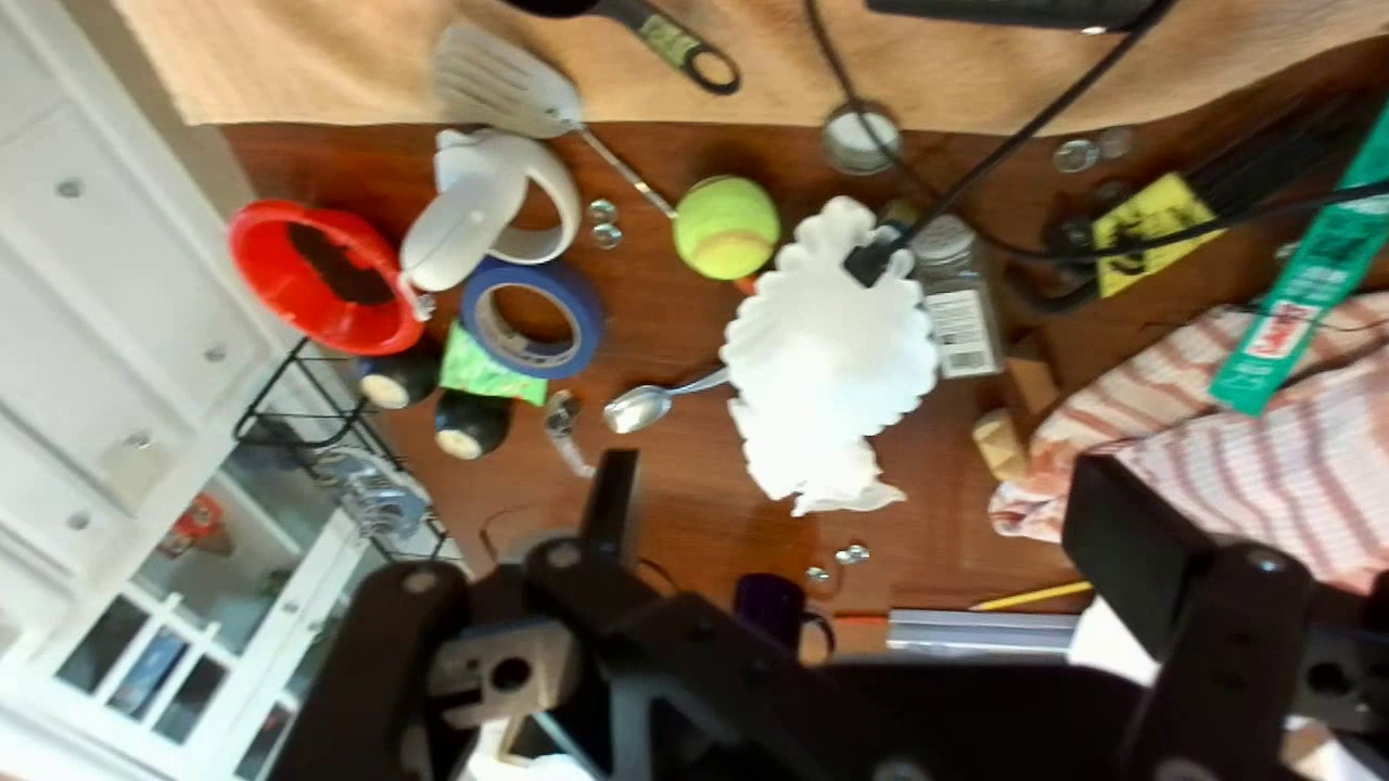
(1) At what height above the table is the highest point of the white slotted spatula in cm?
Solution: 3.0 cm
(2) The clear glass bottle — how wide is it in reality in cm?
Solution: 3.9 cm
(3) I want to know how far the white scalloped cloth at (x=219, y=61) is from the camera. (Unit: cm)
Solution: 52.5 cm
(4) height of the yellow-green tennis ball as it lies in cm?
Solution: 5.7 cm
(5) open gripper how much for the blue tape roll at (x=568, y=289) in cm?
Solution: 11.0 cm
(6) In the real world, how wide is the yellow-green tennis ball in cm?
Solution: 6.4 cm
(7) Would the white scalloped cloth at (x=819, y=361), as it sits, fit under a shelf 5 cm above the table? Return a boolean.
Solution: false
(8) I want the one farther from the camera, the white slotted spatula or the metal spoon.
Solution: the metal spoon
